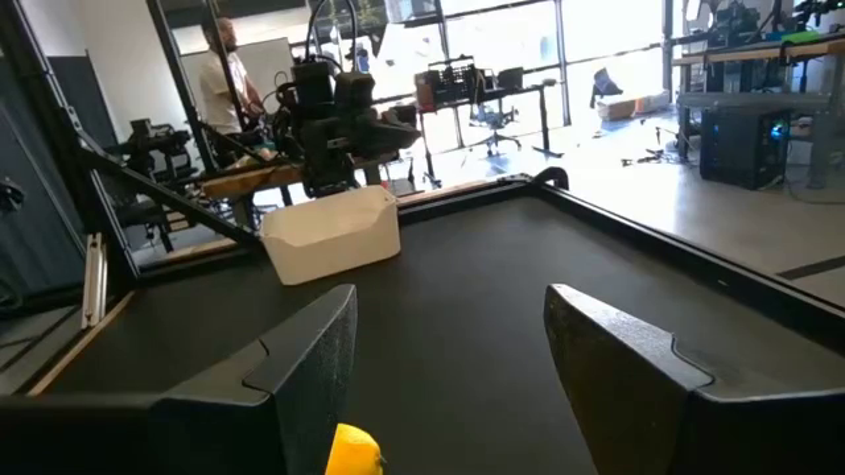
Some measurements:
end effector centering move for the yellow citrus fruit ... left: 1.9 in, then down: 6.0 in
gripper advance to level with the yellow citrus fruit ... 3.8 in
